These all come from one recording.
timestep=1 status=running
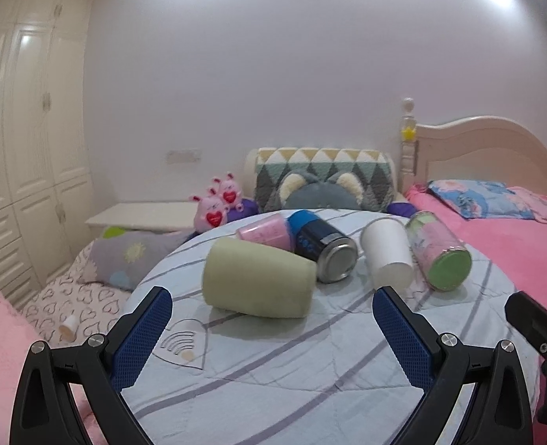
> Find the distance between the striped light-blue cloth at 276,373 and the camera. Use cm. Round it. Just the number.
17
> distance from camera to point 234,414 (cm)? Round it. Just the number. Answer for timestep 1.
14
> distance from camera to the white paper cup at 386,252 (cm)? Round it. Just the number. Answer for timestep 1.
26
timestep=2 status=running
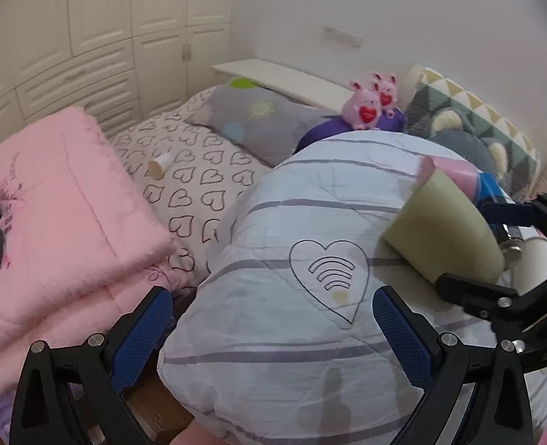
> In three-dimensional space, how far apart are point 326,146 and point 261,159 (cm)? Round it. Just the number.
69
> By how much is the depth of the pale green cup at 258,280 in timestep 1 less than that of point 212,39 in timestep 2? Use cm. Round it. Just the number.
117
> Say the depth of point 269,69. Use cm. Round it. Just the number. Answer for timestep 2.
128
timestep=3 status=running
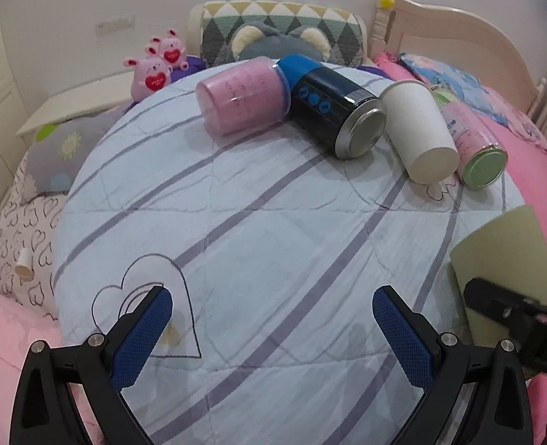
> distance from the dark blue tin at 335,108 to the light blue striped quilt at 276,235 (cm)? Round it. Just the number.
11
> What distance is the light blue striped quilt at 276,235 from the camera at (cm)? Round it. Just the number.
15
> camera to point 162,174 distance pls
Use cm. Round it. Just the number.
18
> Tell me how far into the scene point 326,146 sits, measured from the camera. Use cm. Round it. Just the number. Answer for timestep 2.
29
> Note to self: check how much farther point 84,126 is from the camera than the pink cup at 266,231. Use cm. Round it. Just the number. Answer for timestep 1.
107
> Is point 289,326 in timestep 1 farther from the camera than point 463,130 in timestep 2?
No.
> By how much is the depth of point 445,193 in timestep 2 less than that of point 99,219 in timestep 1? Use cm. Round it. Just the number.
114
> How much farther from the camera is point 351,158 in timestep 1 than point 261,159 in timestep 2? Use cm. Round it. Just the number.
17
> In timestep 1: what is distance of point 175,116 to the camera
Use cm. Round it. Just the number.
130
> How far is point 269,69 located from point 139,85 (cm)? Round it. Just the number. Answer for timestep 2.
87
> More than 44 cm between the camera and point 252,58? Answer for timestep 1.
Yes.
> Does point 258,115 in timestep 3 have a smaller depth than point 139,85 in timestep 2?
Yes.
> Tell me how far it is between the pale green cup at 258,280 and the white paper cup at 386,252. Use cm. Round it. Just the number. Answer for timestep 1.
15
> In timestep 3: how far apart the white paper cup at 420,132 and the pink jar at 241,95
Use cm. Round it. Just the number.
15
